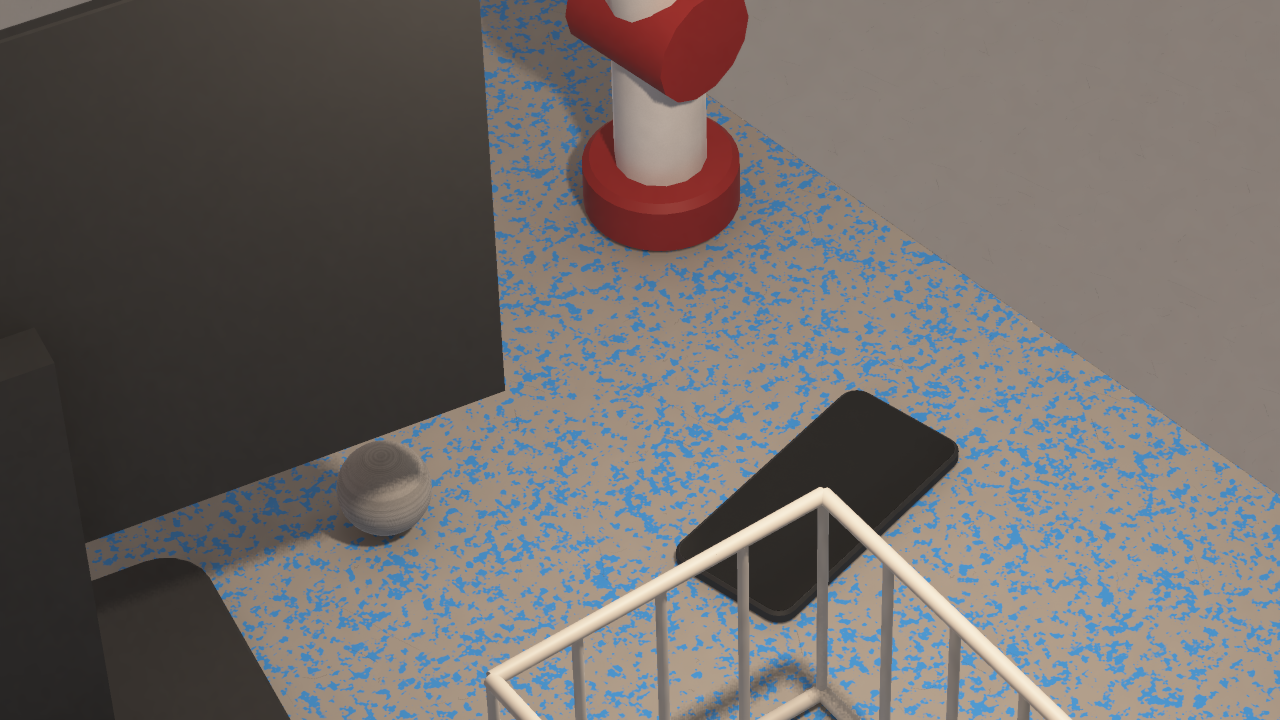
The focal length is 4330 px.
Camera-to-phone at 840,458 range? Approx. 2.22 m
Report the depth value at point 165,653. Approx. 2.14 m
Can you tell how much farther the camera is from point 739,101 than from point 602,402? Approx. 1.26 m
